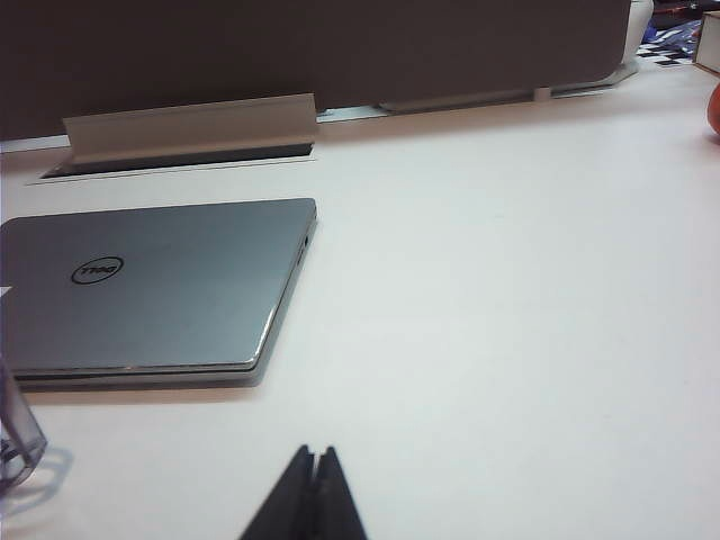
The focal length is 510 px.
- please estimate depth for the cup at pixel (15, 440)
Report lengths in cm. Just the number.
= 23.4
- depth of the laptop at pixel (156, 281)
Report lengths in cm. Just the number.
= 39.2
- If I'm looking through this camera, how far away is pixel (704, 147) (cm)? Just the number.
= 53.8
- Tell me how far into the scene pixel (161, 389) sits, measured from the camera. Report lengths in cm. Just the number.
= 32.3
